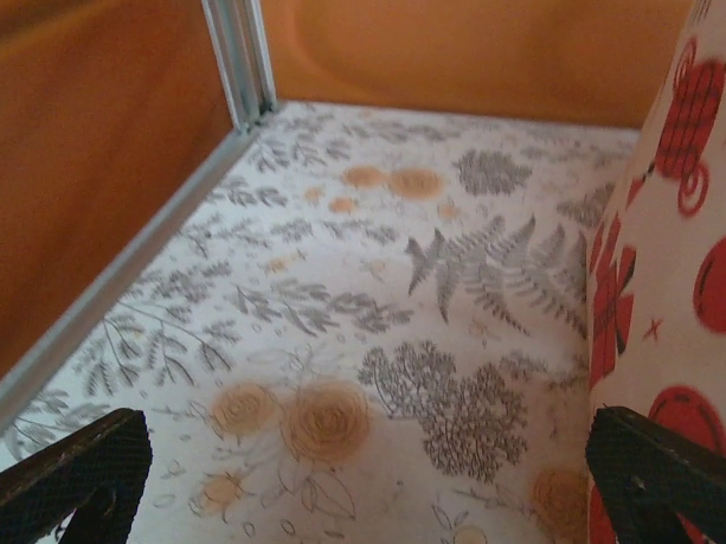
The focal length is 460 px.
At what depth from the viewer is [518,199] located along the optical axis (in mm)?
325

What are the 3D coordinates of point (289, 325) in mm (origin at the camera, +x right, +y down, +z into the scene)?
(-40, 29, 255)

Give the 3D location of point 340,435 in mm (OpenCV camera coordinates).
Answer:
(-10, 74, 209)

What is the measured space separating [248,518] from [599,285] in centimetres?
18.5

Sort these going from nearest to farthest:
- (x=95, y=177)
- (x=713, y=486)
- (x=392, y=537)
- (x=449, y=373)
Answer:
(x=713, y=486)
(x=392, y=537)
(x=449, y=373)
(x=95, y=177)

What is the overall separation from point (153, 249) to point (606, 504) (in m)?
0.300

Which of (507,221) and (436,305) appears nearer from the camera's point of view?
(436,305)

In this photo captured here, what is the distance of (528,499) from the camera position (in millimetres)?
185

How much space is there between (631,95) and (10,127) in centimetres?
47.2

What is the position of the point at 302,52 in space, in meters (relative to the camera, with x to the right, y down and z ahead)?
(-0.061, -0.220, 0.462)

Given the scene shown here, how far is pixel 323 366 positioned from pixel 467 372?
0.235ft

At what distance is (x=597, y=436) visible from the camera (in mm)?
93

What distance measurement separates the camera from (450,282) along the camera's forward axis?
271mm

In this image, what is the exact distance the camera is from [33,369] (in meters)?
0.264

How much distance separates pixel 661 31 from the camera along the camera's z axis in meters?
0.370

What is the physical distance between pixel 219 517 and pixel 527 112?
1.378 ft

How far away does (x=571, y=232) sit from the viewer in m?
0.297

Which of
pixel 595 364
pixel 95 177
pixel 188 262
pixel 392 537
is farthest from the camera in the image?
pixel 95 177

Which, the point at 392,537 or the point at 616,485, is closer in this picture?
the point at 616,485

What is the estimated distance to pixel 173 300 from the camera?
272 mm

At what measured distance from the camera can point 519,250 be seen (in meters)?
0.288

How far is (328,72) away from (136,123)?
7.83 inches
